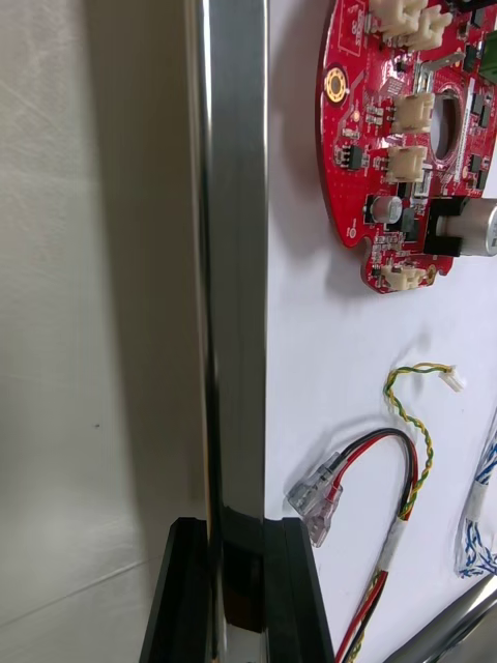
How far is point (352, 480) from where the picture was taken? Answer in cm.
15.9 cm
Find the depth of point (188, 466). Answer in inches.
4.4 in
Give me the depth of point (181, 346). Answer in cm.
10.0 cm
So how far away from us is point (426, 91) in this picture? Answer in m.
0.114 m
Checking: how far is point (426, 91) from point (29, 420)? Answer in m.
0.133 m
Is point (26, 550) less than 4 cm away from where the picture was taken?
Nope
